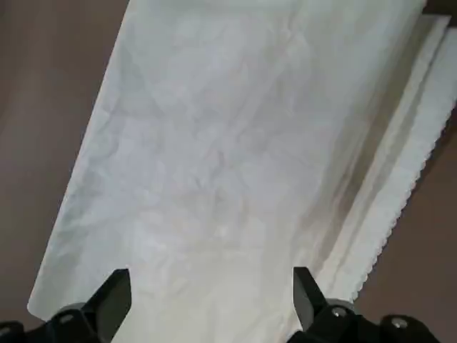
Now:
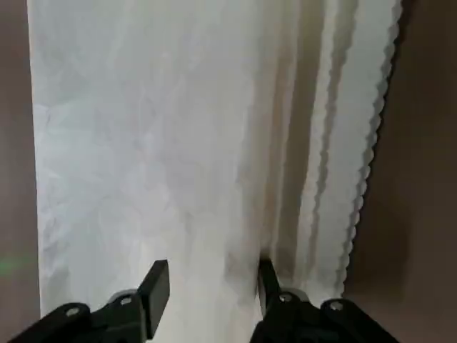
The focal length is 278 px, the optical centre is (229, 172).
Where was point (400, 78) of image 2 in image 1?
[410, 213]
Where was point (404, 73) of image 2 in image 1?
[412, 211]
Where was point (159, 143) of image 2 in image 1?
[220, 186]
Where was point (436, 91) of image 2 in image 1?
[428, 229]
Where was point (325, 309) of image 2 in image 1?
on the gripper
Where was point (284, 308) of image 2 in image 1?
on the gripper
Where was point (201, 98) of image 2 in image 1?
[268, 170]
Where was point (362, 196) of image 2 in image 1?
[368, 274]
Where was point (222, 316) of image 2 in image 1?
[239, 330]
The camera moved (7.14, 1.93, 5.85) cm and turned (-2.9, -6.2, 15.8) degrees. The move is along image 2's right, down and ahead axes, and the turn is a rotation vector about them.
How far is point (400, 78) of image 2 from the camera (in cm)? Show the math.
Same point in image 1: (410, 213)
Lens distortion: small
Without the rotation = (410, 213) rotated by (2.9, 6.2, -15.8) degrees = (458, 143)
Parallax in y = 143 - 78 = 65 px
Pixels from centre = 143 - 172 = -29 px
Depth = (focal length * move down - pixels from centre * move ahead) / parallax = (278 * 1.93 - (-29) * 5.85) / 65 = (536.54 - (-169.65)) / 65 = 706.19 / 65 = 10.9 cm
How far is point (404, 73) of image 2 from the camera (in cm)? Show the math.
Same point in image 1: (412, 211)
Lens distortion: small
Without the rotation = (412, 211) rotated by (2.9, 6.2, -15.8) degrees = (460, 140)
Parallax in y = 140 - 73 = 67 px
Pixels from centre = 140 - 172 = -32 px
Depth = (focal length * move down - pixels from centre * move ahead) / parallax = (278 * 1.93 - (-32) * 5.85) / 67 = (536.54 - (-187.2)) / 67 = 723.74 / 67 = 10.8 cm
